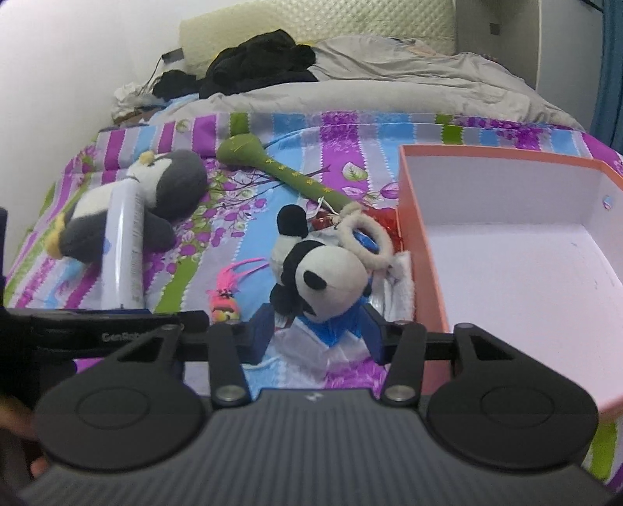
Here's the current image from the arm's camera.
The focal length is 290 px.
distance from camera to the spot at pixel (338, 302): 21.6 cm.
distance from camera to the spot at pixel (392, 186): 44.7 cm.
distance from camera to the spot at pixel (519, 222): 34.4 cm.
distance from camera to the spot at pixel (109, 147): 66.6 cm.
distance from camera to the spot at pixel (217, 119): 62.5 cm.
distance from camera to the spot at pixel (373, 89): 60.6 cm.
